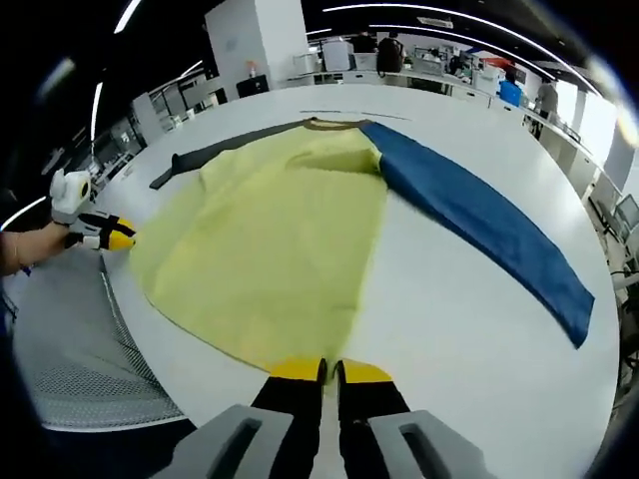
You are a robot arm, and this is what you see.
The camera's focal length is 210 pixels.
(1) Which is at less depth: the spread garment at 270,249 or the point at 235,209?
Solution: the spread garment at 270,249
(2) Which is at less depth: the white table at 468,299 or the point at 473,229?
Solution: the white table at 468,299
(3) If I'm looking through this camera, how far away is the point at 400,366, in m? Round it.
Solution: 0.11 meters
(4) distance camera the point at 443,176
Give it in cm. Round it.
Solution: 21 centimeters
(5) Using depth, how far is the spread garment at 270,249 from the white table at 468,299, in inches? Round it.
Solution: 7 inches
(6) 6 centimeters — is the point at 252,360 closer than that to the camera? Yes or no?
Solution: no
